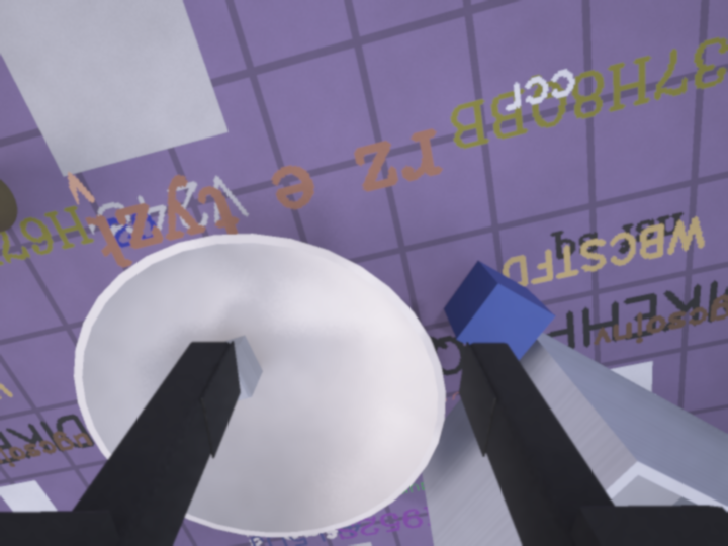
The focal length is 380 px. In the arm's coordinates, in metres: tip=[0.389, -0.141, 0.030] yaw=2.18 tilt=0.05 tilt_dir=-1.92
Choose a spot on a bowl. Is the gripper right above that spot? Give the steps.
Bowl: pixel (313, 392)
Spot straight below the gripper: (355, 290)
Error right in the picture ~ -0.022 m
Error up in the picture ~ -0.064 m
Picture right, in the arm's axes = (cos(yaw), sin(yaw)) = (cos(2.18), sin(2.18)) = (-0.572, 0.820)
Picture up, in the arm's axes = (-sin(yaw), cos(yaw)) = (-0.820, -0.572)
Move = error right * picture right + error up * picture up = -0.022 * (-0.572, 0.820) + (-0.064) * (-0.820, -0.572) = (0.065, 0.019) m
New position = tip + move = (0.389, -0.141) + (0.065, 0.019) = (0.454, -0.122) m
Distance to move = sqrt(0.065**2 + 0.019**2) = 0.068 m
Lined up (within 0.02 m)? 0.068 >= 0.02, so no
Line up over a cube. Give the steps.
Cube: pixel (496, 310)
Spot straight below the gripper: (355, 290)
Error right in the picture ~ 0.057 m
Error up in the picture ~ -0.003 m
Picture right, in the arm's axes = (cos(yaw), sin(yaw)) = (cos(2.18), sin(2.18)) = (-0.572, 0.820)
Picture up, in the arm's axes = (-sin(yaw), cos(yaw)) = (-0.820, -0.572)
Move = error right * picture right + error up * picture up = 0.057 * (-0.572, 0.820) + (-0.003) * (-0.820, -0.572) = (-0.030, 0.048) m
New position = tip + move = (0.389, -0.141) + (-0.030, 0.048) = (0.359, -0.093) m
Distance to move = sqrt((-0.030)**2 + 0.048**2) = 0.057 m
Lined up before the move (within 0.02 m)? 0.057 >= 0.02, so no
